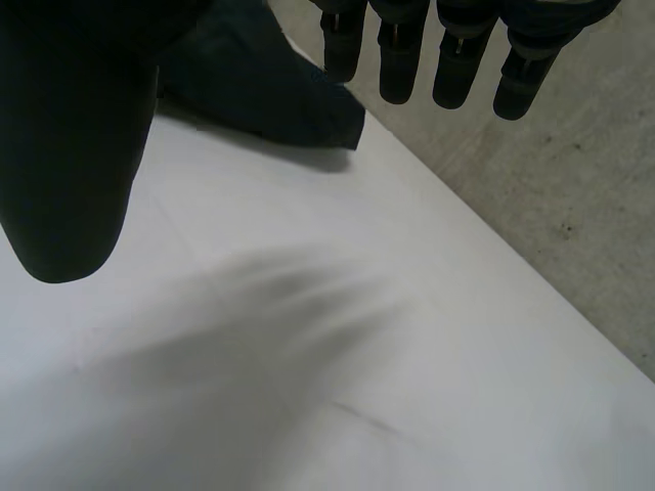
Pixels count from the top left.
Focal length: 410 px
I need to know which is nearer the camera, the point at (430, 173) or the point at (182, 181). the point at (182, 181)
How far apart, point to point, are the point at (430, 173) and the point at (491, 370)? 43.5 cm
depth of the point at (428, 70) 69.5 cm
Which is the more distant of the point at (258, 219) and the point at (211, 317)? the point at (258, 219)
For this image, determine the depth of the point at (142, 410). 15.8 cm
